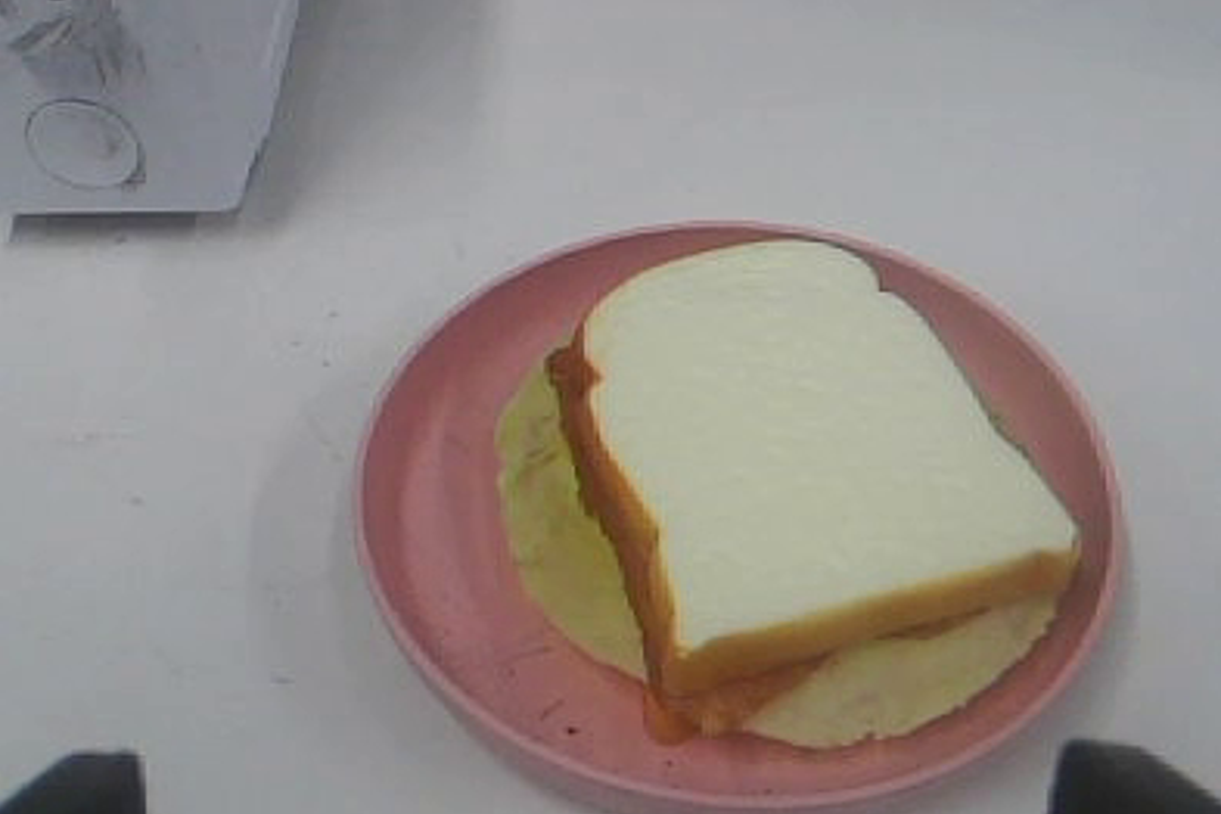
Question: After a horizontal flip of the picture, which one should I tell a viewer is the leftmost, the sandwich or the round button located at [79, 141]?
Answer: the sandwich

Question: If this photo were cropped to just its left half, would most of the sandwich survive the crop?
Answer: no

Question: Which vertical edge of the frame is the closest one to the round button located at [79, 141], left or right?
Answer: left

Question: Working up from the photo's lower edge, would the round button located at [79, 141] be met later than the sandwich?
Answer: yes

